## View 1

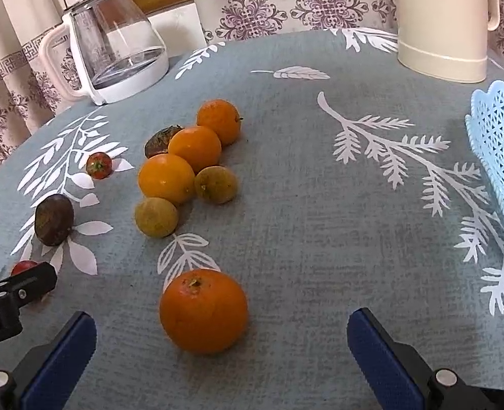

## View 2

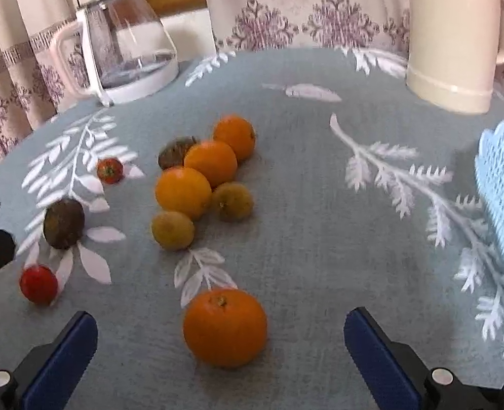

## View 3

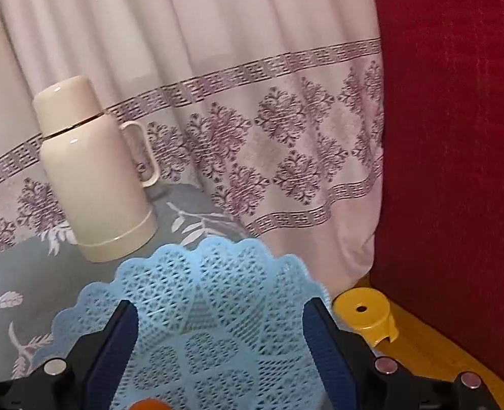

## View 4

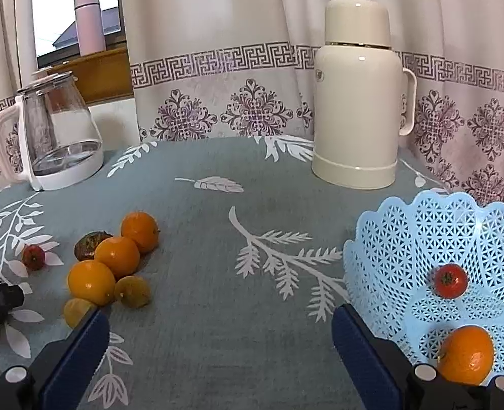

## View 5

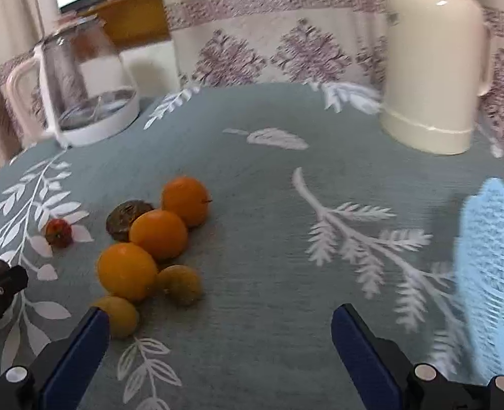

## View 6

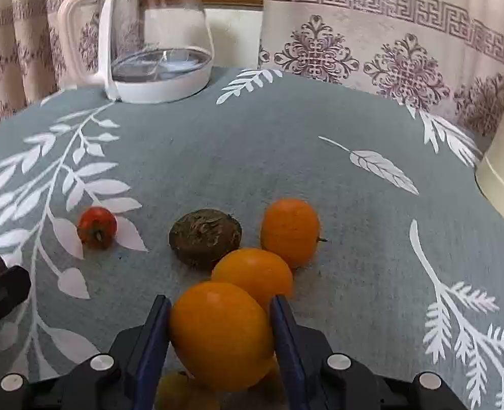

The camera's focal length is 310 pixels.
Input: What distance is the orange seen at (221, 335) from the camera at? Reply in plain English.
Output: 0.097 m.
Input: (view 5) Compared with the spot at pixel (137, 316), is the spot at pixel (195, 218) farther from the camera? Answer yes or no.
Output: yes
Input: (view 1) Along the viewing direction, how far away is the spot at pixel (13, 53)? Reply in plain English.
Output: It's 0.567 m away.
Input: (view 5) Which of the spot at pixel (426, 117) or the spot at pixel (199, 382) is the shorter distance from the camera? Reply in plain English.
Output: The spot at pixel (199, 382) is in front.
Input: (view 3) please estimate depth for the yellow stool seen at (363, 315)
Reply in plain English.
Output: About 0.923 m from the camera.
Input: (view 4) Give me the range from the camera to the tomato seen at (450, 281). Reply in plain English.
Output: The camera is 0.194 m from the tomato seen at (450, 281).
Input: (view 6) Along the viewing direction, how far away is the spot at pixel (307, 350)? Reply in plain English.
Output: That's 0.083 m.
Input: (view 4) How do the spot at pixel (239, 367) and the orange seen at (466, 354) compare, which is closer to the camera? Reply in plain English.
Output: I'd say the orange seen at (466, 354).
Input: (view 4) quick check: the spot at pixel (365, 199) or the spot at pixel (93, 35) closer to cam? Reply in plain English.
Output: The spot at pixel (365, 199) is the nearer one.
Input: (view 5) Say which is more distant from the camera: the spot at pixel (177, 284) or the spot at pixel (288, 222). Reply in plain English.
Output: The spot at pixel (288, 222), it's more distant.
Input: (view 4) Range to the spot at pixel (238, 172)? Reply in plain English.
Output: Estimated at 0.440 m.
